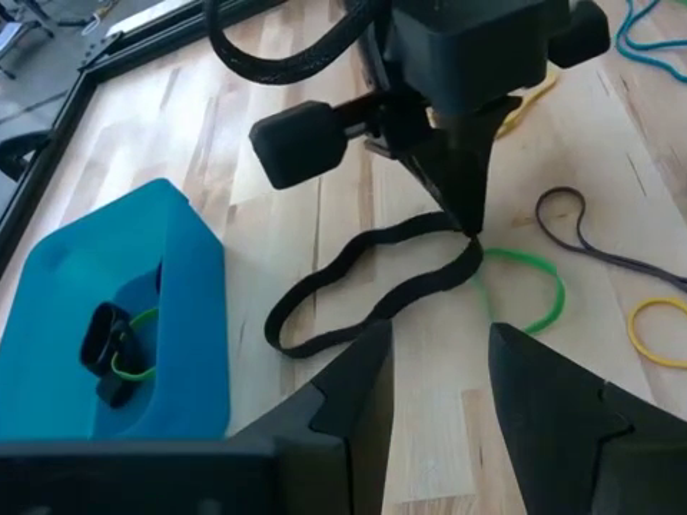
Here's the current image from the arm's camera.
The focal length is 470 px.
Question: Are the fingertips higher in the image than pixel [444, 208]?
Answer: No.

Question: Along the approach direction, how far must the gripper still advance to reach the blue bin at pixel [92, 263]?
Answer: I'd say 24.3 cm.

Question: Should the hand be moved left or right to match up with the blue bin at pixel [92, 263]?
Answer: Left, I think.

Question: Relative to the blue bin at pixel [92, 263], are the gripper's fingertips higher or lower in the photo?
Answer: The gripper's fingertips are lower in the photo.

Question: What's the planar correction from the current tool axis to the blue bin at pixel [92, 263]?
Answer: Go 25.4 cm left and 7.0 cm down.

